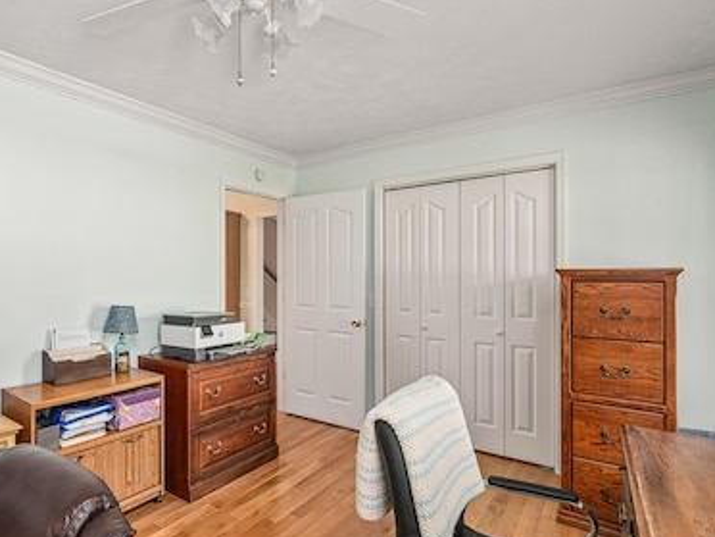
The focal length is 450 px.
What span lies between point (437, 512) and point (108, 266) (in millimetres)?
2302

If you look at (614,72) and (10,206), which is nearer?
(10,206)

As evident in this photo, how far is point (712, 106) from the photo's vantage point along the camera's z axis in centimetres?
294

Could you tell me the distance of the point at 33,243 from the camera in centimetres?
221

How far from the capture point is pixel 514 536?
8.01 feet

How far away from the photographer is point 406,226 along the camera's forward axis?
150 inches

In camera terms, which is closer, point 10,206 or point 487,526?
point 10,206

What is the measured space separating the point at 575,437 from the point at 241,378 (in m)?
1.90

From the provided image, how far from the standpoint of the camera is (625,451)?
1.68 meters

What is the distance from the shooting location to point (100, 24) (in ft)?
5.92

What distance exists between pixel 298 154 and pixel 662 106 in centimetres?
260

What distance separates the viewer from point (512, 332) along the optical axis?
3.42 m

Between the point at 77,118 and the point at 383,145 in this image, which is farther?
the point at 383,145

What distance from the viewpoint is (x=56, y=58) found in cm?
211

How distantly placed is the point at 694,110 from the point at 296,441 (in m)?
3.33

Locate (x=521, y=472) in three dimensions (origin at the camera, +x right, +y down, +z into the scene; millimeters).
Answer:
(1033, 1354, 3278)

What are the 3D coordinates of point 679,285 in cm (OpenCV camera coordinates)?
(180, 10, 302)

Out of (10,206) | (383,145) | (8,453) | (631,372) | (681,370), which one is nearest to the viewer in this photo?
(8,453)

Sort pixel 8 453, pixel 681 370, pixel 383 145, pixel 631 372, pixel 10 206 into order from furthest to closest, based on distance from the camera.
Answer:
pixel 383 145
pixel 681 370
pixel 631 372
pixel 10 206
pixel 8 453

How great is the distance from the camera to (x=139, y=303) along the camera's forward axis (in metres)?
2.82

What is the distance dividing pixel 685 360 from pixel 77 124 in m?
3.81

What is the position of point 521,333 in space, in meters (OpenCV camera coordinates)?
(1.07, 0.45, 3.39)

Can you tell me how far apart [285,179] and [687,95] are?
284cm
